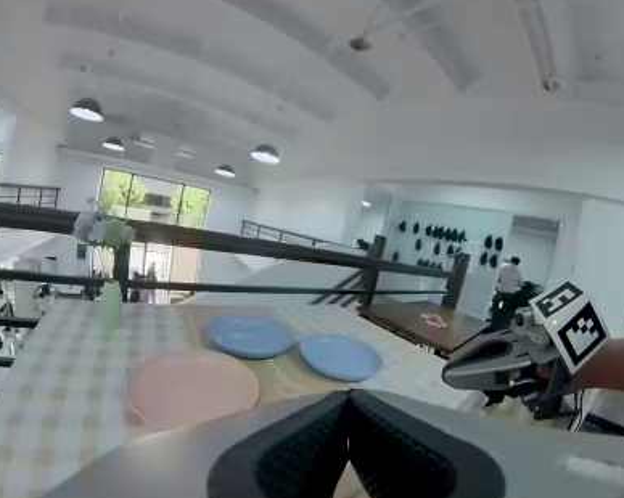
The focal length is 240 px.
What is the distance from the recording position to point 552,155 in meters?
2.021

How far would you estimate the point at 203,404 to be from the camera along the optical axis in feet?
1.318

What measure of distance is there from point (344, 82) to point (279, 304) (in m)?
3.885

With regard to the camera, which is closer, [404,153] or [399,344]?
[399,344]

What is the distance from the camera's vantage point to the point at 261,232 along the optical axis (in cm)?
598.7

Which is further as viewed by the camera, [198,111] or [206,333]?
[198,111]

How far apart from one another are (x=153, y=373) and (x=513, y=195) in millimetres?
4804

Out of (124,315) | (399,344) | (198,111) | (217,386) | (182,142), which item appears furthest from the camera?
(182,142)

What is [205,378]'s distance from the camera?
0.482 meters

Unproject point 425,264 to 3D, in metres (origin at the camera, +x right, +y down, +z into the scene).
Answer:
(2.400, 0.306, 4.802)

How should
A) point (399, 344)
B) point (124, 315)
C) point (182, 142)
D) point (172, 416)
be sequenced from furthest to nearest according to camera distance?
point (182, 142) → point (399, 344) → point (124, 315) → point (172, 416)

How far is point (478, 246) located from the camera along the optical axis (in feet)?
12.998

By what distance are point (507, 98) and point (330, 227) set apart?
145.83 inches

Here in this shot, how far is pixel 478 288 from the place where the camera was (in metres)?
3.832

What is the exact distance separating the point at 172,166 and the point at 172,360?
253.70 inches

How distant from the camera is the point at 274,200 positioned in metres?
6.055

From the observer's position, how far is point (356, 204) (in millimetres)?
4648

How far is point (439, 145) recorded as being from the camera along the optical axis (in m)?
3.171

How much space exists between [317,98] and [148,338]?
458.0cm

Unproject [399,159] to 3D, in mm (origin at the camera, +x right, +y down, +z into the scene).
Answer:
(1384, -1477, 3689)

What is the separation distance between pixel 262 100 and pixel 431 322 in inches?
182.75

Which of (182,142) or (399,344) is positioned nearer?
(399,344)

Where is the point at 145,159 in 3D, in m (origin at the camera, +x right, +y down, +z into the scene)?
(-4.043, -2.180, 5.328)
